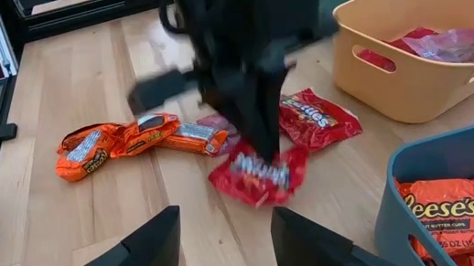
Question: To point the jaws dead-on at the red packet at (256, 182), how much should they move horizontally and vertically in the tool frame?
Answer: Right: 3.7 centimeters, then down: 4.7 centimeters

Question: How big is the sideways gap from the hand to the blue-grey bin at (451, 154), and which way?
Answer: Right: 16.3 centimeters

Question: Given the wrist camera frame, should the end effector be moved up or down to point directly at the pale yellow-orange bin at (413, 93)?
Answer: Up

